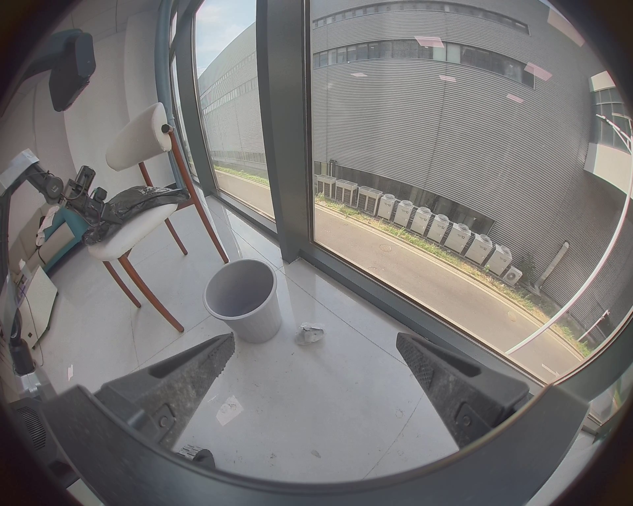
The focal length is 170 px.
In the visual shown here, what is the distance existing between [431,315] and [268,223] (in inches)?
37.35

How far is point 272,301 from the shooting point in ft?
1.490

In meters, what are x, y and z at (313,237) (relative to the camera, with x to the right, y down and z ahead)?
(-0.007, -0.079, 0.849)

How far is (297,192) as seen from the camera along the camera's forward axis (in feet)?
2.189

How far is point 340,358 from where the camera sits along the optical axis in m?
0.504

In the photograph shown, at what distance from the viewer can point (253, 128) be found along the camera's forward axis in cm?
76.2

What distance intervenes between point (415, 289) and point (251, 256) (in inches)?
30.58

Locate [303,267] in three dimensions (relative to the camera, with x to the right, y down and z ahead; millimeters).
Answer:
(-52, 67, 813)

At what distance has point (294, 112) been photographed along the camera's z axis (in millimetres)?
468

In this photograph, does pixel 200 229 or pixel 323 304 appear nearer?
pixel 323 304

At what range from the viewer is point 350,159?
1.687 feet

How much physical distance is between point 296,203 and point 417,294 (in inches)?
23.51

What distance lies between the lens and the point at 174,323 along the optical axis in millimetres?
517

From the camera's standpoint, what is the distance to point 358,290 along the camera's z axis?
664mm

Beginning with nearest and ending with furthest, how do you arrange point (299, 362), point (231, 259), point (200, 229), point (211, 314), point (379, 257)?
1. point (211, 314)
2. point (299, 362)
3. point (379, 257)
4. point (231, 259)
5. point (200, 229)

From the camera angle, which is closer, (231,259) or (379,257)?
(379,257)

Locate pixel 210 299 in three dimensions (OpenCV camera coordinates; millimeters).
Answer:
(-303, 136, 444)

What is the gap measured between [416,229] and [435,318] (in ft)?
1.126

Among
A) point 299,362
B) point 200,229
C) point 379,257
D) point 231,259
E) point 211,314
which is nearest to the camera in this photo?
point 211,314

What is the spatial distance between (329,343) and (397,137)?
0.669m

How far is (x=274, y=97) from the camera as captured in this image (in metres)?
0.398

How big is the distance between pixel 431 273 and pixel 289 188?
0.595 meters

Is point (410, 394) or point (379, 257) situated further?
point (379, 257)
